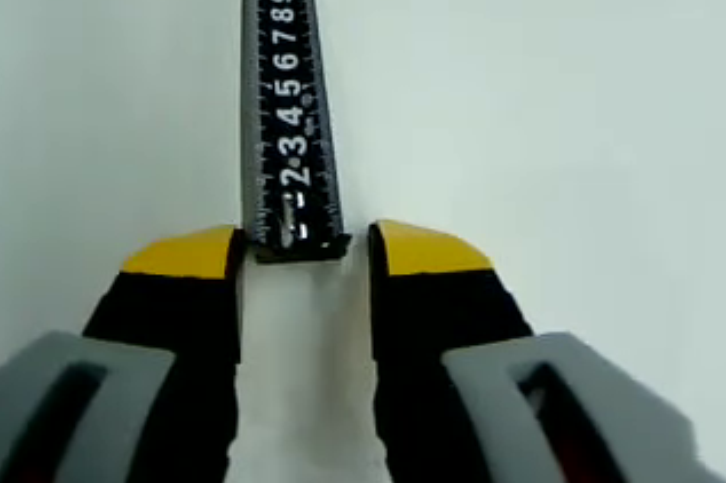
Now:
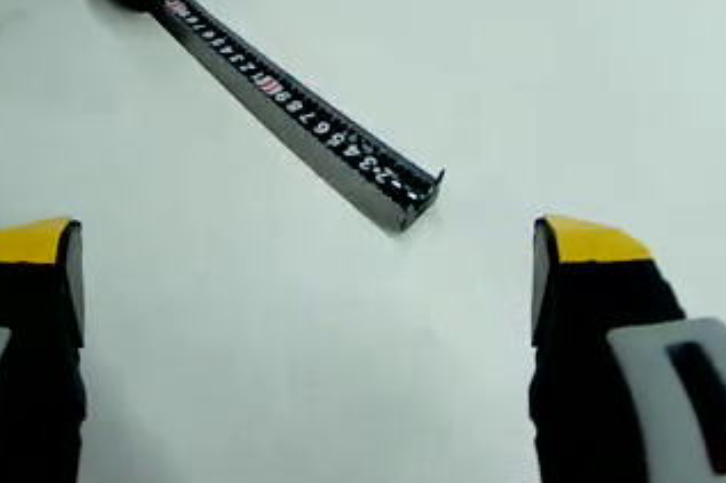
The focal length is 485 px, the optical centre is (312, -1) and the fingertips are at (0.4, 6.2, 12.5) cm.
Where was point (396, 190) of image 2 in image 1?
[292, 207]
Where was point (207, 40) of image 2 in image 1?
out of view
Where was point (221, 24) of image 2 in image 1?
out of view
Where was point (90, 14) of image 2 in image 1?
out of view
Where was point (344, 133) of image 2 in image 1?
[301, 87]
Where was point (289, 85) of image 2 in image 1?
out of view
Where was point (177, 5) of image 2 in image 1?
out of view
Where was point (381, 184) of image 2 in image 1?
[281, 184]
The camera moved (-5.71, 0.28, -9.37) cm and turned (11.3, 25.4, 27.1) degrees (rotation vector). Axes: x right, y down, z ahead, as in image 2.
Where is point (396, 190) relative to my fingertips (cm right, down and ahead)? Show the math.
Same point in image 1: (292, 207)
Lens distortion: small
Corrected for the turn = (292, 207) rotated by (-11.3, -25.4, -27.1) degrees = (200, 392)
Disparity in y = 392 - 190 = 202 px
Pixels from centre = 392 - (-1) = 393 px
Depth = (focal length · move down - pixels from centre · move ahead) / disparity = (485 · 0.28 - 393 · (-9.37)) / 202 = (135.8 - (-3682.41)) / 202 = 3818.21 / 202 = 18.9 cm
Right of the camera ≈ 3.5 cm
Down from the camera ≈ 8.0 cm
From the fingertips = (right, down, depth) - fingertips = (3.5, 8.0, 18.9) - (0.4, 6.2, 12.5) = (3.1, 1.8, 6.4) cm
Between the fingers? no
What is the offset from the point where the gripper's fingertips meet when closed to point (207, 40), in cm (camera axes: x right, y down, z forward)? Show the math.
Same point in image 1: out of view, so can't triangulate
Depth by eye ≈ 28.0 cm
Right of the camera = (x - centre x) · depth / focal length = (207 - 312) · 28.0 / 485 = -6.1 cm
Down from the camera = (y - centre y) · depth / focal length = (40 - (-1)) · 28.0 / 485 = 2.4 cm
From the fingertips = (right, down, depth) - fingertips = (-6.1, 2.4, 28.0) - (0.4, 6.2, 12.5) = (-6.5, -3.8, 15.5) cm
Between the fingers? no
